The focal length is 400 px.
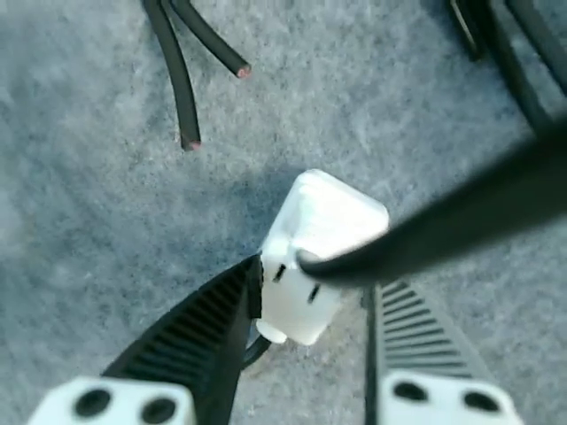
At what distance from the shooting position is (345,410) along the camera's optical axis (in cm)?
14.5

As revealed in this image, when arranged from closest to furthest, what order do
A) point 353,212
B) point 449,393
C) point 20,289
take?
point 449,393
point 353,212
point 20,289

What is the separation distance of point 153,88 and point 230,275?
0.070m

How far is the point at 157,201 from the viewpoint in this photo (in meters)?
0.147

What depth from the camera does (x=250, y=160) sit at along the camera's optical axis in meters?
0.135

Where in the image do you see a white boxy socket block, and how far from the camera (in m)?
(323, 222), 0.122 m

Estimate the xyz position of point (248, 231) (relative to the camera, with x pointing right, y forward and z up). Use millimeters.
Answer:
(-13, 141, -6)

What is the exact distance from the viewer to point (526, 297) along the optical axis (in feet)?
0.400

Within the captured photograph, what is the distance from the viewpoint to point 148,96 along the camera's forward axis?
13.8 centimetres

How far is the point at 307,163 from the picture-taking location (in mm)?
131

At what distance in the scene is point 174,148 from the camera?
14.0 cm

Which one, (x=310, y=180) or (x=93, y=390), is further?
(x=310, y=180)

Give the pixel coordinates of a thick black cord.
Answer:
[461,217]

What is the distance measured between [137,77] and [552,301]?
151 mm

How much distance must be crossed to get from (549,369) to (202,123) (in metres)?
0.136

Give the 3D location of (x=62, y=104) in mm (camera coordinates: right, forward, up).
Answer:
(-81, 147, 41)

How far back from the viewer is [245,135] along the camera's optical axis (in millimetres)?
134

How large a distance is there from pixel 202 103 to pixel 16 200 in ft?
0.293

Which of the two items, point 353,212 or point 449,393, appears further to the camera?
point 353,212
